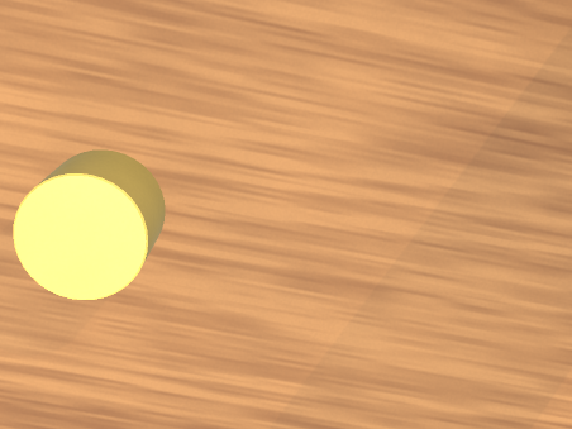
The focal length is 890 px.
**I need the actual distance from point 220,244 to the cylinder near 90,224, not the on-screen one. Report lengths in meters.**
The distance is about 0.043 m.

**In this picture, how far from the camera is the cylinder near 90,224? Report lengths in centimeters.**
Estimated at 22.8 cm.

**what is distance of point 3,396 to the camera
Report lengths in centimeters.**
Depth: 27.3 cm.

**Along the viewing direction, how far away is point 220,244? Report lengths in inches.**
10.1 in from the camera.

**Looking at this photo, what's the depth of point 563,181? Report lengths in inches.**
I'd say 9.8 in.

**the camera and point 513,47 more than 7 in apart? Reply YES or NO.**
YES

